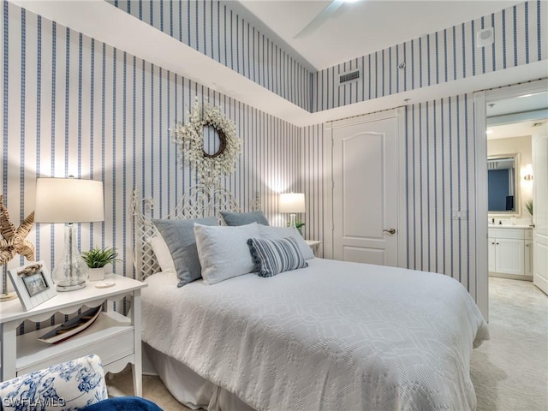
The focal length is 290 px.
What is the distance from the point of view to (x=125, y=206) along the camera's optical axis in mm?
2221

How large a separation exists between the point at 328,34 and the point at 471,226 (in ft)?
8.26

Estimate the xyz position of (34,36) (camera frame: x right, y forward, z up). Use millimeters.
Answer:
(-1484, 1781, 1049)

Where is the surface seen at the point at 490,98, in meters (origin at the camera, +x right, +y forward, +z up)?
(2.22, 2.95, 1.10)

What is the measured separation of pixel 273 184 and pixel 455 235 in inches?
86.1

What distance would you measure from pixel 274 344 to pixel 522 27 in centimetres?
324

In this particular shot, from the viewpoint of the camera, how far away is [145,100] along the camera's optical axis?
2.35 meters

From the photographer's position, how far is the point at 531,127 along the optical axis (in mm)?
4434

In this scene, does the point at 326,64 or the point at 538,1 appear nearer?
the point at 538,1

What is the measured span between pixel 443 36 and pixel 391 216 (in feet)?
6.38

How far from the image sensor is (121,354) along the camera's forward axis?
1.71 metres

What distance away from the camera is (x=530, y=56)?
243cm

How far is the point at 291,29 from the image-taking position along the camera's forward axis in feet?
9.38

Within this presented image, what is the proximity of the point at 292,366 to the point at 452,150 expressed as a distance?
298 cm

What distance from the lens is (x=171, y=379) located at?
1.88 m

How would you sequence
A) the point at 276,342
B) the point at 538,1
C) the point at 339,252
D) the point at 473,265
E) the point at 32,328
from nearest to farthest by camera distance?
the point at 276,342
the point at 32,328
the point at 538,1
the point at 473,265
the point at 339,252

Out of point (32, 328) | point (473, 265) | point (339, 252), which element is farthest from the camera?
point (339, 252)

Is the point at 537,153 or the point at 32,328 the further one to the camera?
the point at 537,153

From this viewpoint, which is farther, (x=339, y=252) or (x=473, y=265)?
(x=339, y=252)

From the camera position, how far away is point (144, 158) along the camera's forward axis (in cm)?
235

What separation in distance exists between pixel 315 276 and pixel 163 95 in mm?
1974

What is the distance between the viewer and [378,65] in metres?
3.23

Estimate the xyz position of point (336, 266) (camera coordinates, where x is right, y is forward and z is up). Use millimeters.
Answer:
(530, 2451, -522)
